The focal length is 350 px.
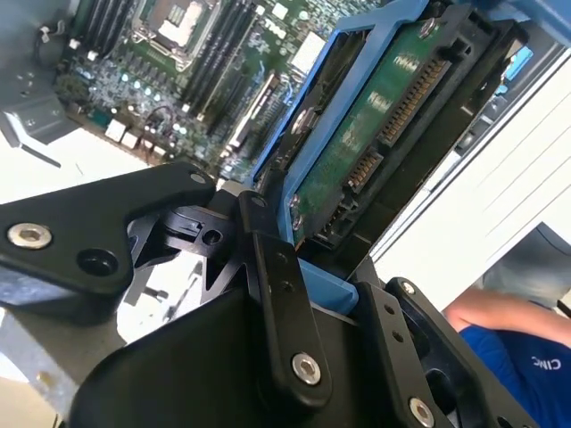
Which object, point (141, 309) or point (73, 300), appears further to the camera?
point (141, 309)

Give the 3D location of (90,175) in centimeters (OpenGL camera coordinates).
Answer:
(-18.5, 3.5, -33.5)

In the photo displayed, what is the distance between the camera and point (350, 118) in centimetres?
13.2

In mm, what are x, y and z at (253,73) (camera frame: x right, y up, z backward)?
(-37, 168, -428)

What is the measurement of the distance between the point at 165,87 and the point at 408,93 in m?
0.390

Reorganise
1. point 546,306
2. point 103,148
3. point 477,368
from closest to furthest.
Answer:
point 477,368 < point 103,148 < point 546,306

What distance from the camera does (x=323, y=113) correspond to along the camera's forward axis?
0.153 meters

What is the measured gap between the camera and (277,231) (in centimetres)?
10.9

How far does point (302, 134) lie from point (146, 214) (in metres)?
0.092

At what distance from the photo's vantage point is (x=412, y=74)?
0.108m

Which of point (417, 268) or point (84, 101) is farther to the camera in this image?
point (417, 268)

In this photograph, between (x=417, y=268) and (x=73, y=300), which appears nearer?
(x=73, y=300)

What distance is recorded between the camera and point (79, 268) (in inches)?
2.56

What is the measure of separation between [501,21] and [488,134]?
0.256 meters

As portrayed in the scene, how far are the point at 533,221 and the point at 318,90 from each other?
1.893ft

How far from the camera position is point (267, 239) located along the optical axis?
0.097m

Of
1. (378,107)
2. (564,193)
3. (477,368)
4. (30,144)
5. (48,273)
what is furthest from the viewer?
(564,193)

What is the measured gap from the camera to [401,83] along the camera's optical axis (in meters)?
0.111

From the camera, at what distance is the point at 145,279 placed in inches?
19.77

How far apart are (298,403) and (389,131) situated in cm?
8.4

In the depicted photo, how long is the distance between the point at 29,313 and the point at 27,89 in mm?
395

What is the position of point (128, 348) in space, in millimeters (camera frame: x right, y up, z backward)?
(-28, -24, -62)

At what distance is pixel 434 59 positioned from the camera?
0.104 meters
